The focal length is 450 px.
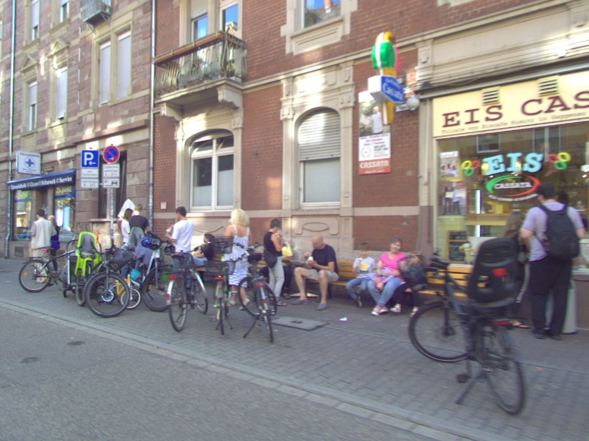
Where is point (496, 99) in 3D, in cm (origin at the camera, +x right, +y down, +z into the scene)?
(302, -178, 705)

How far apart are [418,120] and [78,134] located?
11.3 metres

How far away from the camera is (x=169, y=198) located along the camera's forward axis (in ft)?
37.9

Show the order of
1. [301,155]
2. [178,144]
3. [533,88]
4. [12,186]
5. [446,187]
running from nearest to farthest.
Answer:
[533,88], [446,187], [301,155], [178,144], [12,186]

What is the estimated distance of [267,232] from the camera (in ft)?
25.8

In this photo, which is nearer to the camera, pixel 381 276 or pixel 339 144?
pixel 381 276

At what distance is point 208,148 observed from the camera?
44.3 ft

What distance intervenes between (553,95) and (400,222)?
2.80 meters

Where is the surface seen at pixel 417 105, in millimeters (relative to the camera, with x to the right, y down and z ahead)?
(2046, -1880, 7705)

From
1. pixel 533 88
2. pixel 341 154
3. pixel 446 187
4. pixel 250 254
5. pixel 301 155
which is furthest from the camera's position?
pixel 301 155

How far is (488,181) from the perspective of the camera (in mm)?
6999

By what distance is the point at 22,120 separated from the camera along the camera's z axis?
56.7 ft

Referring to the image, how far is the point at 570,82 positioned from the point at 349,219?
384 centimetres

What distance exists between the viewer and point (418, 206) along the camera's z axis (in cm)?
771

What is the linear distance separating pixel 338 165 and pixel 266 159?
159 centimetres

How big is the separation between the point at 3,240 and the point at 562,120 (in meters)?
19.7

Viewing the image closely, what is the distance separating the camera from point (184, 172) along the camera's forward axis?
11281 mm

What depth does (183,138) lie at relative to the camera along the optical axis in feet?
36.9

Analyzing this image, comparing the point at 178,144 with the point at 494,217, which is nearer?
the point at 494,217

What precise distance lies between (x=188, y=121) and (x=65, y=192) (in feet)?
23.0

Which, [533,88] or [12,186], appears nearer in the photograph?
[533,88]

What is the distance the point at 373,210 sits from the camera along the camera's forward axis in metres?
8.17

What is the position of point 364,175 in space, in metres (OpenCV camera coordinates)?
(1.26, -0.80, 8.28)
